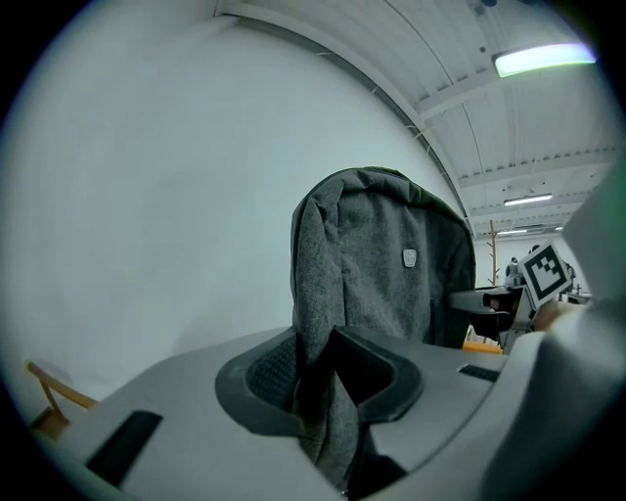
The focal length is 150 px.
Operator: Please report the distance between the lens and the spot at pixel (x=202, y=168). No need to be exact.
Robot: Close to 35 cm.
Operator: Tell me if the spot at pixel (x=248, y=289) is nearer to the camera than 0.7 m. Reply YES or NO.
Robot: YES
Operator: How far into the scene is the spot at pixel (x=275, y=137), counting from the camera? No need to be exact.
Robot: 48 cm or so.
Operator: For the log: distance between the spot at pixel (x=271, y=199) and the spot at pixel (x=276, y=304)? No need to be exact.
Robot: About 34 cm, straight-line.
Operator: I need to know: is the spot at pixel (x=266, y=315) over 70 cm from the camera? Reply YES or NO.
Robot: NO
